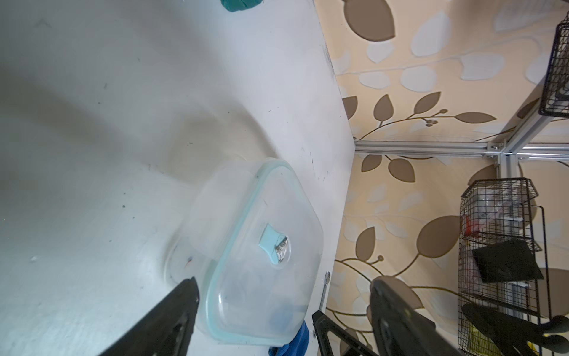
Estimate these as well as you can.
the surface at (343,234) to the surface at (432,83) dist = 47.7 centimeters
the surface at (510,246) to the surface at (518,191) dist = 11.4 centimeters
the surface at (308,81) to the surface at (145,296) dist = 34.8 centimeters
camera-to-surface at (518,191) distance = 41.9 centimeters
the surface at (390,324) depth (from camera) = 7.7 centimeters
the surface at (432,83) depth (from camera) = 45.5 centimeters
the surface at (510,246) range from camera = 39.4 centimeters
